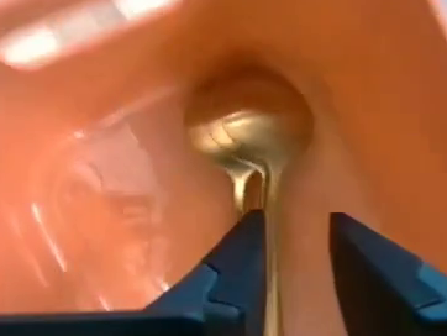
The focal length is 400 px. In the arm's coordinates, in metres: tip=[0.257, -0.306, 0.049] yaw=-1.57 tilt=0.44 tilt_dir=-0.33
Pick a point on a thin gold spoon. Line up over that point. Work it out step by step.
Thin gold spoon: pixel (247, 121)
Spot straight below the gripper: (277, 212)
Gap right in the image ≈ -0.015 m
Gap up in the image ≈ 0.032 m
Image right, in the arm's axes = (cos(yaw), sin(yaw)) = (cos(-1.57), sin(-1.57)) = (0.001, -1.000)
Image up, in the arm's axes = (-sin(yaw), cos(yaw)) = (1.000, 0.001)
Move = gap right × image right + gap up × image up = -0.015 × (0.001, -1.000) + 0.032 × (1.000, 0.001) = (0.032, 0.015) m
Goal = tip + move = (0.257, -0.306) + (0.032, 0.015) = (0.289, -0.291) m
Distance to move = √(0.032² + 0.015²) = 0.035 m
Lined up already (within 0.02 m)? 0.035 ≥ 0.02, so no
